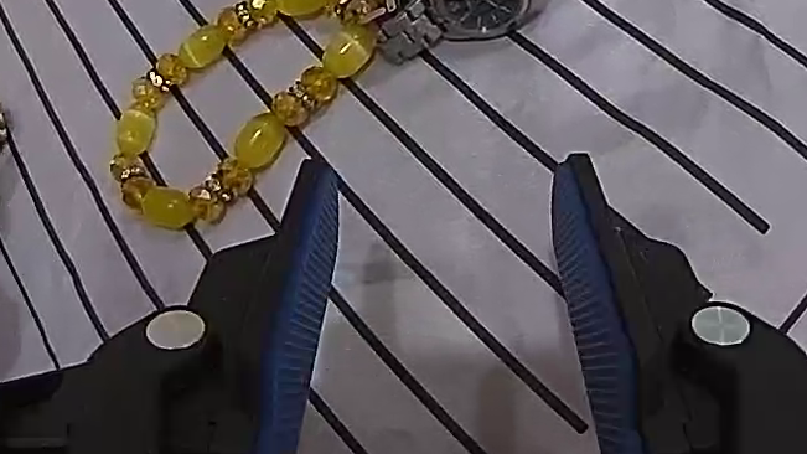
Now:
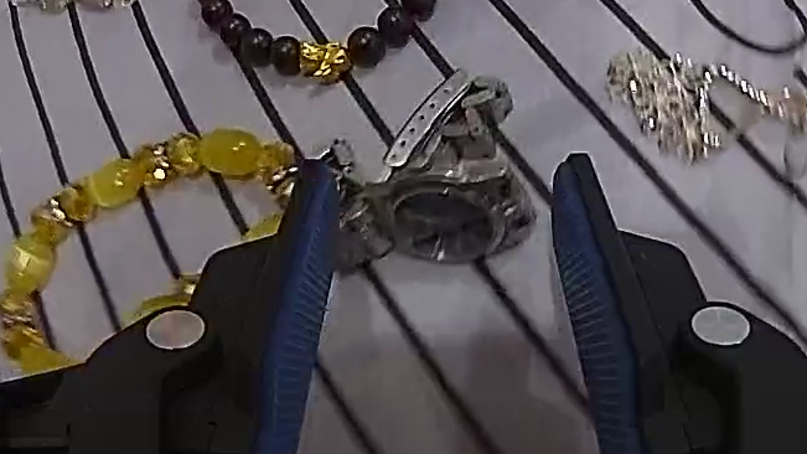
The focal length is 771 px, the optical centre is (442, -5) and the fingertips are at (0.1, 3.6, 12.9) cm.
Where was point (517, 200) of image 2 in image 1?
out of view
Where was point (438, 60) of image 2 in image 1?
out of view
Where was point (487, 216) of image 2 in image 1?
out of view
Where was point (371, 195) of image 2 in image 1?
out of view
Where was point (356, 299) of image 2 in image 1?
[421, 79]
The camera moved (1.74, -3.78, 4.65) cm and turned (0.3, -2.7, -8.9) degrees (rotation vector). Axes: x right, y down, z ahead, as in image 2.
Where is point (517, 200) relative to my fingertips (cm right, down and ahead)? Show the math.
In image 1: out of view, so can't triangulate
Estimated depth ≈ 13.6 cm
Right of the camera = (x − centre x) × depth / focal length = (517 − 442) × 13.6 / 771 = 1.3 cm
Down from the camera = (y − centre y) × depth / focal length = (200 − (-5)) × 13.6 / 771 = 3.6 cm
Offset = (right, down, depth) − fingertips = (1.3, 3.6, 13.6) − (0.1, 3.6, 12.9) = (1.2, 0.0, 0.7) cm
Between the fingers? maybe
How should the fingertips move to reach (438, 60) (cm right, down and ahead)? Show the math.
In image 1: out of view, so can't triangulate
Estimated depth ≈ 16.6 cm
Right of the camera = (x − centre x) × depth / focal length = (438 − 442) × 16.6 / 771 = -0.1 cm
Down from the camera = (y − centre y) × depth / focal length = (60 − (-5)) × 16.6 / 771 = 1.4 cm
Offset = (right, down, depth) − fingertips = (-0.1, 1.4, 16.6) − (0.1, 3.6, 12.9) = (-0.2, -2.2, 3.7) cm
Between the fingers? no
